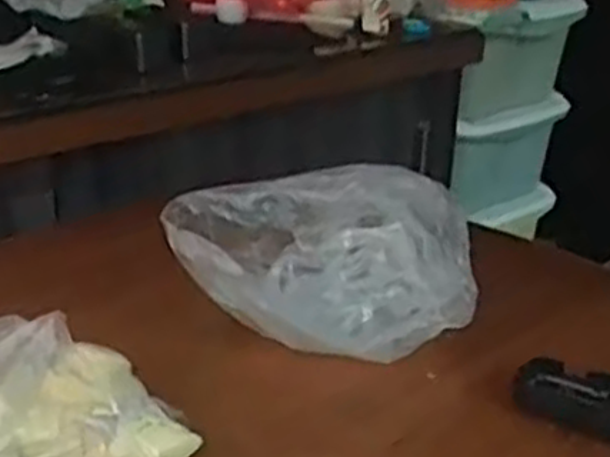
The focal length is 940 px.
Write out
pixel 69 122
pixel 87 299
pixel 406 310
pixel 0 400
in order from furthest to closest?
pixel 69 122 > pixel 87 299 > pixel 406 310 > pixel 0 400

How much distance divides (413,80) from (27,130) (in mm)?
659

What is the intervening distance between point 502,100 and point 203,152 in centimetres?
60.6

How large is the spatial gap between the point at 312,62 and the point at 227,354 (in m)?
0.762

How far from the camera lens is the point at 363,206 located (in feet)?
2.390

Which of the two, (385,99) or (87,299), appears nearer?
(87,299)

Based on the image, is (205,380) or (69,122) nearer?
(205,380)

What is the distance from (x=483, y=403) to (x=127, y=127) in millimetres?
629

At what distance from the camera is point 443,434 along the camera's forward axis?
2.194ft

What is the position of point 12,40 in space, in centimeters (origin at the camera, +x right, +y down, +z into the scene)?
(-35.4, -22.7, 114.0)

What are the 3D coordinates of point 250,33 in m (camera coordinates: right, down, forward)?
(-0.075, -0.270, 1.315)

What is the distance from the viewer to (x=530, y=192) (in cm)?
184.3

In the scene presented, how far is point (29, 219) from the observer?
1047 millimetres

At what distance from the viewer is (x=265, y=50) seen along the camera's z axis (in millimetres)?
1338

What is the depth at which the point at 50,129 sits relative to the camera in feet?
3.441

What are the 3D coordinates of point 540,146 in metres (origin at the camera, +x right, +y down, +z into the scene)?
(0.443, -0.154, 1.784)

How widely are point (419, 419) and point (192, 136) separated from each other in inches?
27.80

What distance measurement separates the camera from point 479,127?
167.5 centimetres

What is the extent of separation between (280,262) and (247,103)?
1.991 ft

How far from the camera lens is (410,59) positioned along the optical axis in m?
1.455

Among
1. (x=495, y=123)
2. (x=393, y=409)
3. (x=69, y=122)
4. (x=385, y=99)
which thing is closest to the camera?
(x=393, y=409)

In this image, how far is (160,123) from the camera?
1222 mm

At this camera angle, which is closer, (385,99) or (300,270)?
(300,270)
